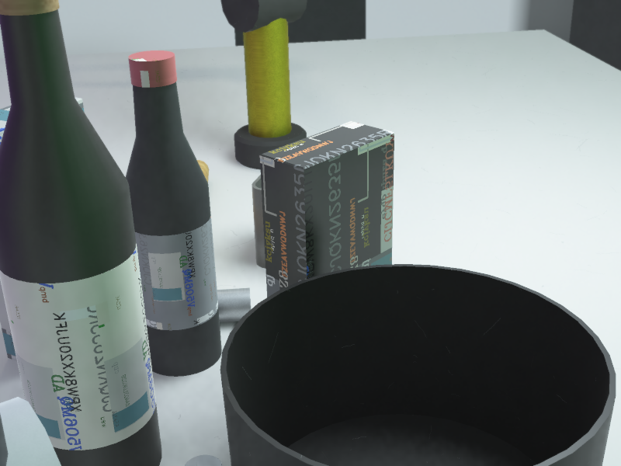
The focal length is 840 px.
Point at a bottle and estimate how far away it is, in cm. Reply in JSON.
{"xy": [171, 225], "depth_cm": 57.1}
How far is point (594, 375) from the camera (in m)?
0.45
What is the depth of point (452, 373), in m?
0.55
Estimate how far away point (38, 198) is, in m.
0.43
